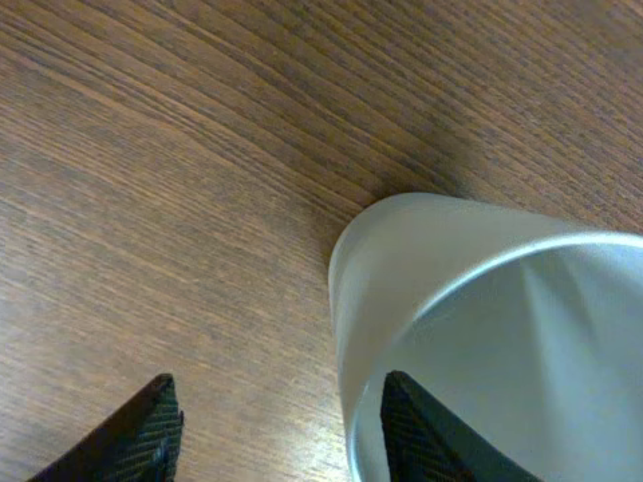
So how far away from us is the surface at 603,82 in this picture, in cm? 15.4 centimeters
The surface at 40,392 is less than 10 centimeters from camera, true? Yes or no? no
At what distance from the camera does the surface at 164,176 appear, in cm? 14.2 centimeters
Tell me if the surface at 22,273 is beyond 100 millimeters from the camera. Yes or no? yes
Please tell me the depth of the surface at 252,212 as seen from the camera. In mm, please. 150 millimeters
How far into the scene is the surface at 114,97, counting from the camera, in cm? 13.2 centimeters
